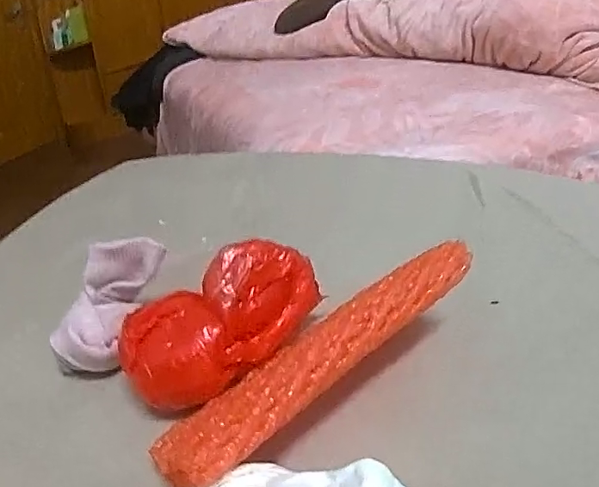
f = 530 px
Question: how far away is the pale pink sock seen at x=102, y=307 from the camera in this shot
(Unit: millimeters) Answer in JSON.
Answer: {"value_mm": 242}

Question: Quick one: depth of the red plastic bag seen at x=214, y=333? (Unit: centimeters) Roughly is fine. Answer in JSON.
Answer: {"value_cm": 20}

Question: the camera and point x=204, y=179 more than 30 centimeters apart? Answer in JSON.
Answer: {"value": true}

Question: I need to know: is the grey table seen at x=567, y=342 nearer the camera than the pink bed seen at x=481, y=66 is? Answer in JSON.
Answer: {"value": true}

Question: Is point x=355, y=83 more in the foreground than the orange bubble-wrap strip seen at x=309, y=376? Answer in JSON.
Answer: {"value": false}

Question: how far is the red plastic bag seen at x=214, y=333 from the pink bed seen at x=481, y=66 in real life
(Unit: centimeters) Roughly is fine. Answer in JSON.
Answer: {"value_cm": 93}

